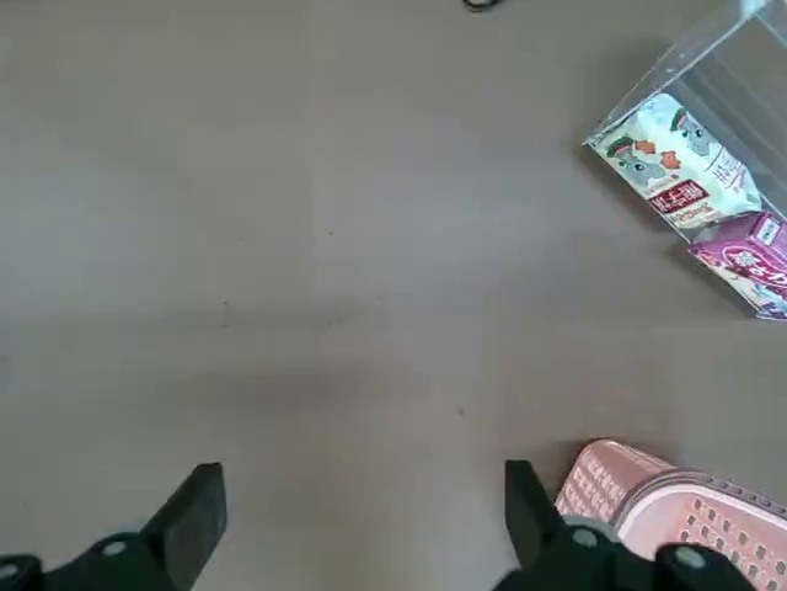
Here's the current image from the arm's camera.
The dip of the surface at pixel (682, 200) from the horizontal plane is 80°.
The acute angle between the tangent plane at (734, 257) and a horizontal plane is 82°.
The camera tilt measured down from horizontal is 86°.
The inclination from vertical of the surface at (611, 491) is 9°.
